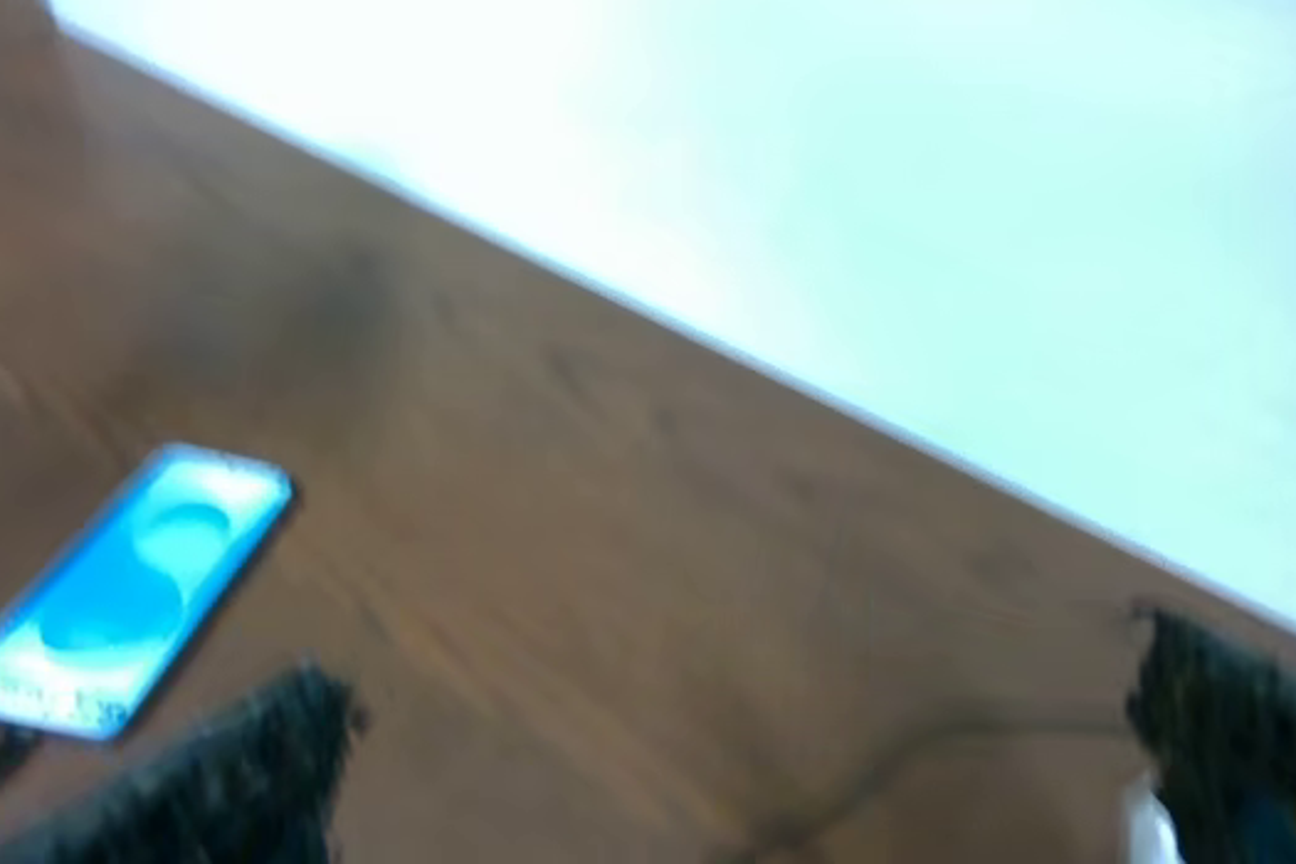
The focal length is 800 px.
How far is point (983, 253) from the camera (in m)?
0.53
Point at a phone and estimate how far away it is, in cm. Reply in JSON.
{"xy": [60, 670], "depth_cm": 34.7}
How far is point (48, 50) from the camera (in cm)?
76.1
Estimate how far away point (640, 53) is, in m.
0.56
